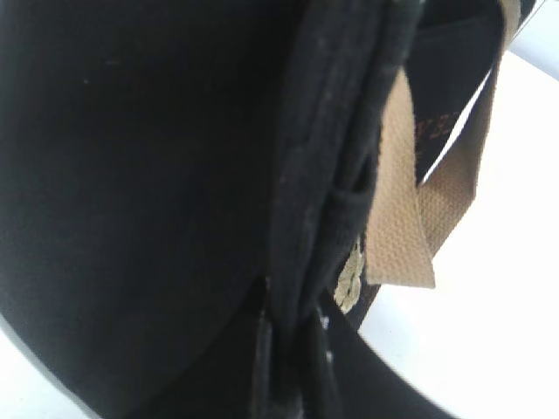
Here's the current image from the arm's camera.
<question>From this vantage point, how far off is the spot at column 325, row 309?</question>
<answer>Around 3.7 inches.</answer>
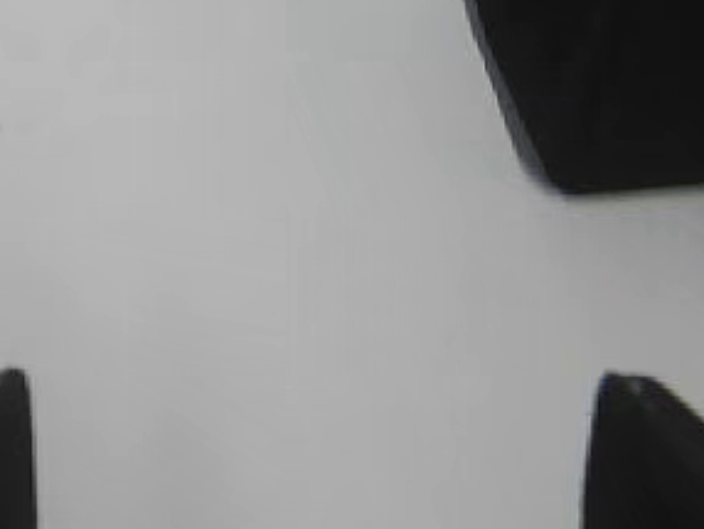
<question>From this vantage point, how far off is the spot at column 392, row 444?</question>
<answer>Around 15.0 inches.</answer>
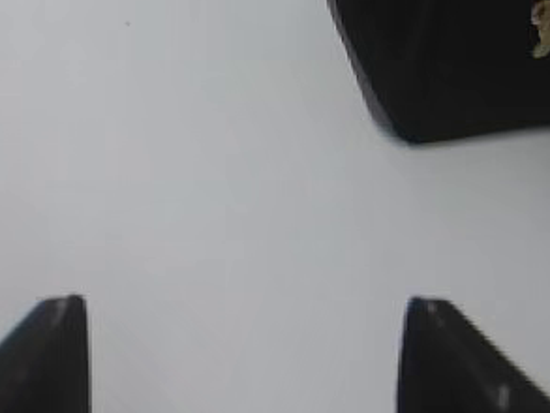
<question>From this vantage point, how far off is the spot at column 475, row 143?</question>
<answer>Around 18.0 inches.</answer>
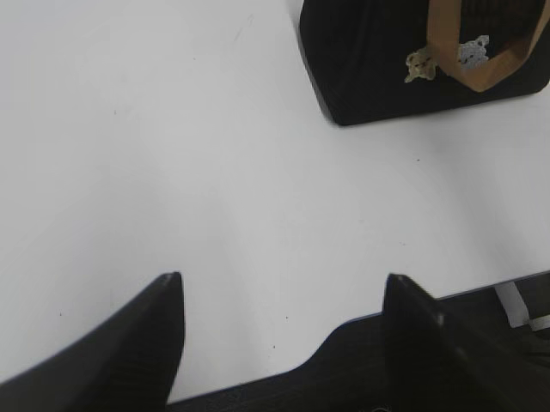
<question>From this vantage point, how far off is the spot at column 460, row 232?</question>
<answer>Around 14.5 inches.</answer>
